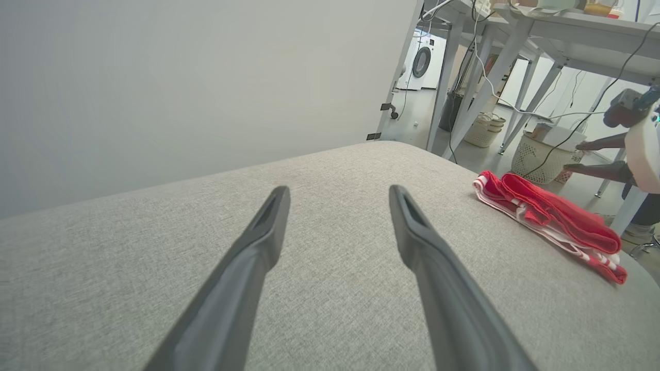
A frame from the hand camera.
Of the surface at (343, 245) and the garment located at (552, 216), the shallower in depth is the surface at (343, 245).
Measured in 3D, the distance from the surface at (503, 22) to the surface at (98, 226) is 1446 millimetres.
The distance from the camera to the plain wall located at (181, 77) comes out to 388 millimetres.
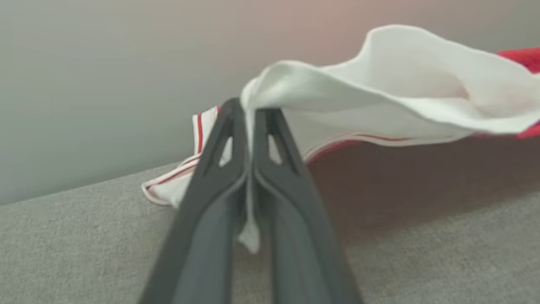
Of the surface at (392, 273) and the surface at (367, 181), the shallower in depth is the surface at (392, 273).
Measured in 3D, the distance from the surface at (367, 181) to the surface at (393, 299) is 73 millimetres.
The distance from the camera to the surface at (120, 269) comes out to 226 millimetres.
